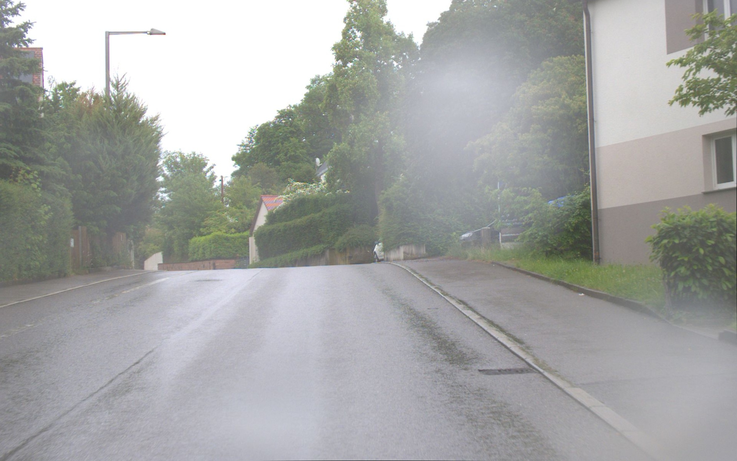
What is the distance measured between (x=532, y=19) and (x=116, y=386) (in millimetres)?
30086

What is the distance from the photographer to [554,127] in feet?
114

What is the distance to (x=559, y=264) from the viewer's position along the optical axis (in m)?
28.8

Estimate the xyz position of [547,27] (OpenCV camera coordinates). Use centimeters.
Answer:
(556, -603, 4025)

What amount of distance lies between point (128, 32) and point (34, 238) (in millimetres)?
16152

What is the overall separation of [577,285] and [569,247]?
746 centimetres

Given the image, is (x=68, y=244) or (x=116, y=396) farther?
(x=68, y=244)

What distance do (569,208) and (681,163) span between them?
4913 millimetres

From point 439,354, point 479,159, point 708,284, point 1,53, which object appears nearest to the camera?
point 439,354

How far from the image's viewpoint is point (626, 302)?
18.6 m

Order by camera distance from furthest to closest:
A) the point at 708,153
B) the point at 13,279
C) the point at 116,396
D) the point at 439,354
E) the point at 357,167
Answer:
1. the point at 357,167
2. the point at 13,279
3. the point at 708,153
4. the point at 439,354
5. the point at 116,396

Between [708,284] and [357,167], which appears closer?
[708,284]

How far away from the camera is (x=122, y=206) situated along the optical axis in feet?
130

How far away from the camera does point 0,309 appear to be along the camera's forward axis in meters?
21.6

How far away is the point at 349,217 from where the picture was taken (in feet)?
245

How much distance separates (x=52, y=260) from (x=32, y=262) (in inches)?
69.5

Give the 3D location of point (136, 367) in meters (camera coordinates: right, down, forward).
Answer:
(-2.32, 1.41, 13.28)

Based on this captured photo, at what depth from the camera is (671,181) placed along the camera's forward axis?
25.4 metres

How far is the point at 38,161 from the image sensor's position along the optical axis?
33.4m

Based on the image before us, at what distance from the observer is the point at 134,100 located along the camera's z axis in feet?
136

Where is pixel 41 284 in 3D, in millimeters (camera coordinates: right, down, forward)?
(-7308, 1297, 29606)

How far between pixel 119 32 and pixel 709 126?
25.5 metres

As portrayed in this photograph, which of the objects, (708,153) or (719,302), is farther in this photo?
(708,153)
